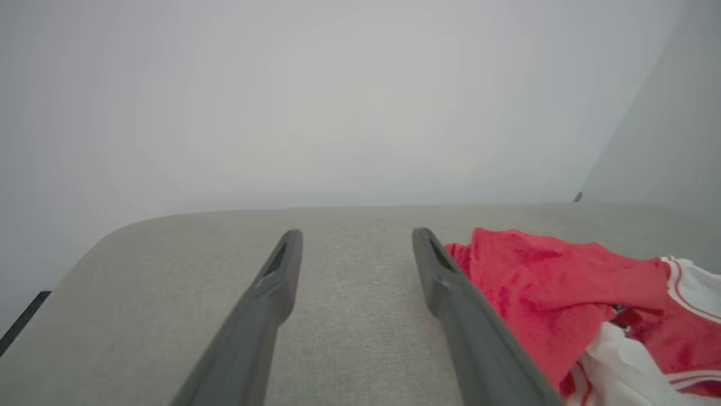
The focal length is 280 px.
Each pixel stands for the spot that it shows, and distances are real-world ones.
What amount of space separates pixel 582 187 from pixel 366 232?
667 millimetres

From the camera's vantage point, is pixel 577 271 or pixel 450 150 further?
pixel 450 150

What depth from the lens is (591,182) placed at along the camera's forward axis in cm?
74.7

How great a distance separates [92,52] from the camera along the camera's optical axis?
0.375 metres

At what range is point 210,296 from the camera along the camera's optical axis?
284 mm

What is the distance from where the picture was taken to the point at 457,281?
0.250ft

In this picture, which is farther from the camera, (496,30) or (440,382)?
(496,30)

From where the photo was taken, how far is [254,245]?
35.2 cm

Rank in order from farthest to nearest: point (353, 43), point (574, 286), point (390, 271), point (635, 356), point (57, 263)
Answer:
point (57, 263) > point (353, 43) > point (390, 271) > point (574, 286) > point (635, 356)

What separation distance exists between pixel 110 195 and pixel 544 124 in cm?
87.3

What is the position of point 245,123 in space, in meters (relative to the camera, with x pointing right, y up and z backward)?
(-0.191, 0.121, -0.468)

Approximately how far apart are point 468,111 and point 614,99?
36.6 cm

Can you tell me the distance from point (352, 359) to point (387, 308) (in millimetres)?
61

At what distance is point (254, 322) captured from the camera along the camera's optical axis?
0.066 meters

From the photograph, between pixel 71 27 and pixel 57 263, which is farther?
pixel 57 263

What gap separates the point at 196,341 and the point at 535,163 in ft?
2.330

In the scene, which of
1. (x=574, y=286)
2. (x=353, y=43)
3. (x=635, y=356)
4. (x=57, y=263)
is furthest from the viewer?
(x=57, y=263)

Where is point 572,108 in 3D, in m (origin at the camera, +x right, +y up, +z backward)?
(0.459, 0.188, -0.584)

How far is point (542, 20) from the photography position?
18.66 inches

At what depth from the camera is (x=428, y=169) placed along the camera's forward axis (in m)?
0.584

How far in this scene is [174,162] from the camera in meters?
0.479

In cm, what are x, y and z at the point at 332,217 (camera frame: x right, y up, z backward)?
(-3.9, -3.3, -40.8)

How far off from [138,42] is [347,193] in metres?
0.409
